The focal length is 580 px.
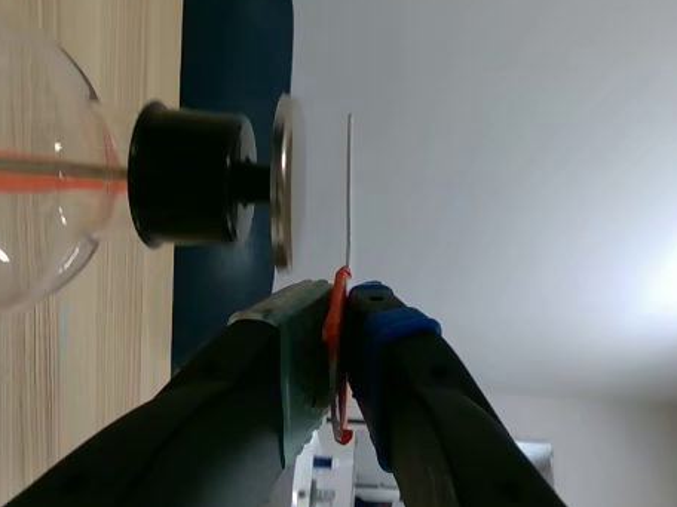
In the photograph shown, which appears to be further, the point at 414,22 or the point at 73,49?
the point at 414,22

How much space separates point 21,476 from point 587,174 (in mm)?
1247

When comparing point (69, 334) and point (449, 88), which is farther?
point (449, 88)

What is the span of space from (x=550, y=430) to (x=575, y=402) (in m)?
0.181

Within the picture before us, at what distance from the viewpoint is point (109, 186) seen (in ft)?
0.517

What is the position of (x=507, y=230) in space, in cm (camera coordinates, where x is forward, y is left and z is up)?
(149.6, -44.3, 6.0)

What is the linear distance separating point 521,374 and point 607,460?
602 mm

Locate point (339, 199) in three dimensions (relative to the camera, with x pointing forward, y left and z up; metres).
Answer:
(1.461, -0.005, 0.133)

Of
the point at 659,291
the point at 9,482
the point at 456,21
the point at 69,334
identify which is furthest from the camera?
the point at 659,291

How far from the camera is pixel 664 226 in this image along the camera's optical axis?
1400 millimetres

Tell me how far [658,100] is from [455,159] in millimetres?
428

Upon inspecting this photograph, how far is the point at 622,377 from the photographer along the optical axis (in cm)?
222.8

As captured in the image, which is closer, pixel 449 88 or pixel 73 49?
pixel 73 49

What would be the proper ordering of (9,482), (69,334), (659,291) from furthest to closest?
1. (659,291)
2. (69,334)
3. (9,482)

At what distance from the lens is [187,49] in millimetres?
574

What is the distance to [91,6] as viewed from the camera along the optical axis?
14.80 inches

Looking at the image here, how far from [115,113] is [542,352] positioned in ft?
6.494

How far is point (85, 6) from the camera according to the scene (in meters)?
0.370

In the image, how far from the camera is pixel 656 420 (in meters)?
2.459

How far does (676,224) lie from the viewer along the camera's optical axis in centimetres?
139.5

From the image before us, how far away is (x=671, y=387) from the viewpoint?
227.3 cm

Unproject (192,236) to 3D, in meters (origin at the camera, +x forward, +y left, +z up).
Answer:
(0.162, 0.039, 0.004)

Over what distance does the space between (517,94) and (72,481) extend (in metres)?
1.172
